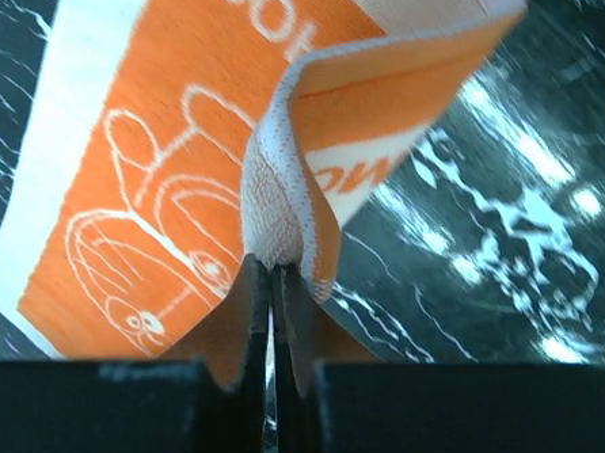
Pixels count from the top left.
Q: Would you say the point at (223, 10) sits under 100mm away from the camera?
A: Nope.
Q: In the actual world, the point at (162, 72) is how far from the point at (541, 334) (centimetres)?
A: 25.5cm.
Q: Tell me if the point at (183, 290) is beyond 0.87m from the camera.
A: Nope.
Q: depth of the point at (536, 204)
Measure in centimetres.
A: 24.7cm.
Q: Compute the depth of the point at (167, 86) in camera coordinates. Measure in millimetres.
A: 297mm.
